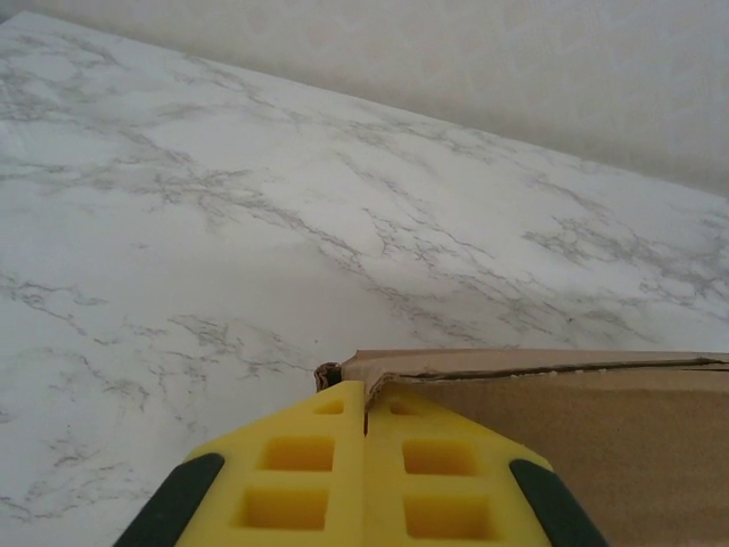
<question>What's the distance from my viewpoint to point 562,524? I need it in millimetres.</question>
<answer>50 mm</answer>
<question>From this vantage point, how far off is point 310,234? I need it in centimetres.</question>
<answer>36.2 cm</answer>
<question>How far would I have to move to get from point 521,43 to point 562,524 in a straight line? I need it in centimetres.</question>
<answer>51.1 cm</answer>
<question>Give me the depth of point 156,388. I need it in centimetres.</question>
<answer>25.8 cm</answer>
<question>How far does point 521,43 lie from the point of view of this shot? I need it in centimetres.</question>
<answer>46.3 cm</answer>
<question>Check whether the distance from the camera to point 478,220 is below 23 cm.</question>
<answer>No</answer>
